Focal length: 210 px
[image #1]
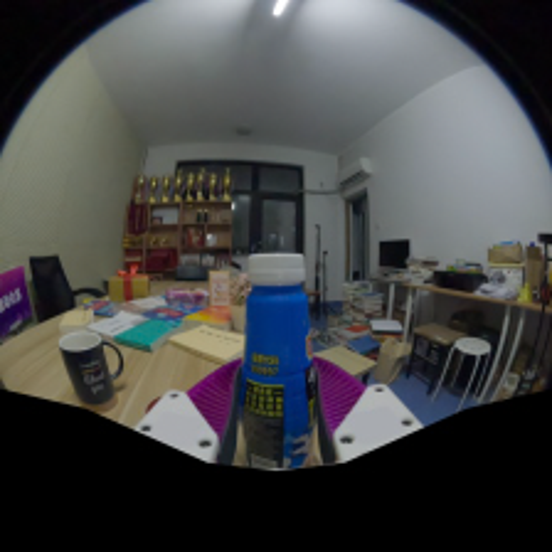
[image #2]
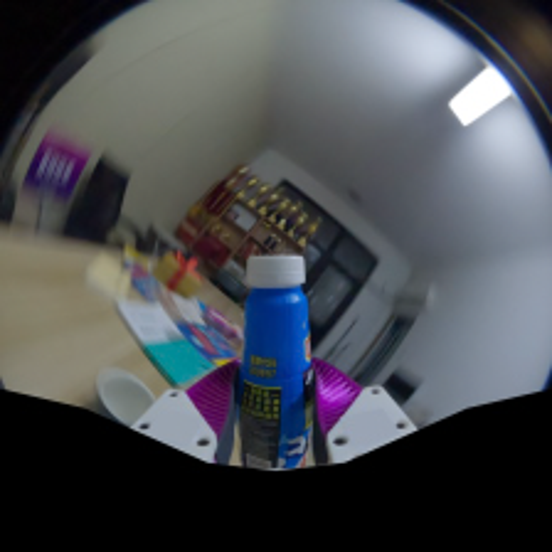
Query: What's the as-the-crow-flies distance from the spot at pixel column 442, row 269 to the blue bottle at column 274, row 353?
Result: 13ft
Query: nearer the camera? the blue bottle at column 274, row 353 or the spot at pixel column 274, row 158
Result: The blue bottle at column 274, row 353
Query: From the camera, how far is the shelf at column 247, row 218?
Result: 11ft
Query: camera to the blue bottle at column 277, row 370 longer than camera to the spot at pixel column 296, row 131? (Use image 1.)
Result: No
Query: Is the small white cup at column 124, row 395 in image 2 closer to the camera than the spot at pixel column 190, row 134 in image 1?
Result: Yes
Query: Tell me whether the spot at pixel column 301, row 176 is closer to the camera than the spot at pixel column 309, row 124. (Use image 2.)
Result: No
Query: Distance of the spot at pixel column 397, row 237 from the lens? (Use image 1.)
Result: 8ft
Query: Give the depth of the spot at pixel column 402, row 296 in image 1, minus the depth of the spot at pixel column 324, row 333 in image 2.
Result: -4ft
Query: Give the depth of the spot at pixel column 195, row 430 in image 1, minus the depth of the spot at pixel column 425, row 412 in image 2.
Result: -5ft
